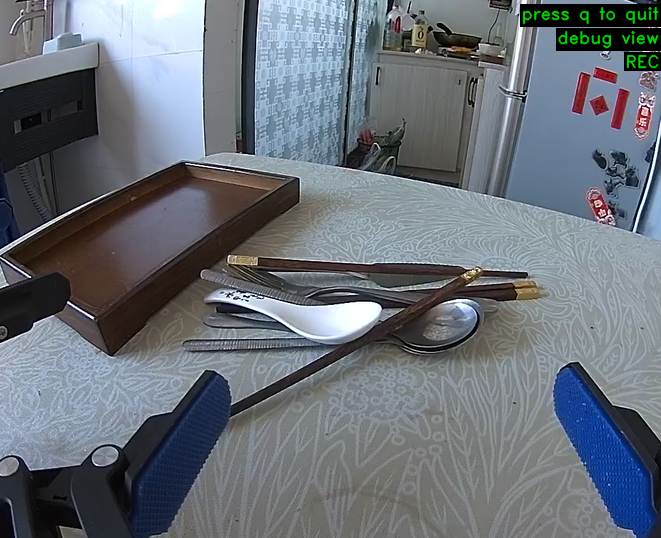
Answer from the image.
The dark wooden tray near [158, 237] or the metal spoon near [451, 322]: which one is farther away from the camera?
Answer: dark wooden tray
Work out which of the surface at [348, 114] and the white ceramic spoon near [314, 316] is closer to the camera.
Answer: white ceramic spoon near [314, 316]
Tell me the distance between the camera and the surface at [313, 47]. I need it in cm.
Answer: 131.5
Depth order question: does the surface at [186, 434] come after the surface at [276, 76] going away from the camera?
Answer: Nope
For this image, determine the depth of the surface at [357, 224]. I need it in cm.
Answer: 39.5
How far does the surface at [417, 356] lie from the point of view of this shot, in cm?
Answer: 23.6
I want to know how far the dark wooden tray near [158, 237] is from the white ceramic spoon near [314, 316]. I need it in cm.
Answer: 18.8
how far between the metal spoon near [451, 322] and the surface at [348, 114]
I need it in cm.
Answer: 183.2
